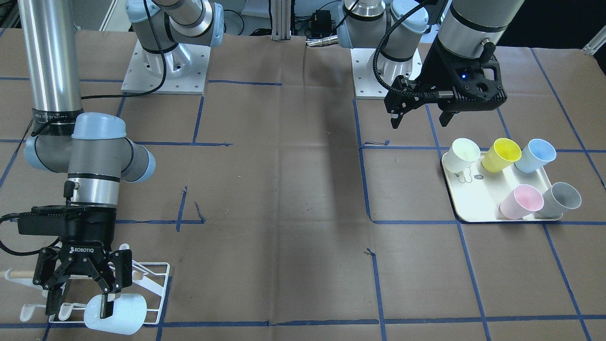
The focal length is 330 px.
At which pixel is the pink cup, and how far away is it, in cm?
(525, 200), 87.3 cm
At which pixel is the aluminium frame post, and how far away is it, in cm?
(280, 9), 109.0 cm
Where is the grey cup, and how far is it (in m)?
(560, 197), 0.880 m
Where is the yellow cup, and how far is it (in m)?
(503, 153), 0.937 m
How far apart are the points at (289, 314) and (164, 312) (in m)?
0.279
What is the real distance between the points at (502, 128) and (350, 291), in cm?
71.9
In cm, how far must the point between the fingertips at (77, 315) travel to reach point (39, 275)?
8.8
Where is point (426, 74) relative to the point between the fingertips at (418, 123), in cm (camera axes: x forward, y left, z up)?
-11.1, 2.6, 5.6
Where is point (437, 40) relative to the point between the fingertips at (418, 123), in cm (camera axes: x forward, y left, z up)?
-14.7, 2.4, 9.1
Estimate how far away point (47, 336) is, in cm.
69.9
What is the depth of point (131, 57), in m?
1.109
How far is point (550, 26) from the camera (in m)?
2.031
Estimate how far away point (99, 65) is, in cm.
109.7
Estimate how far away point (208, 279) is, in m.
0.774
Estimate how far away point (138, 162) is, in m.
0.622
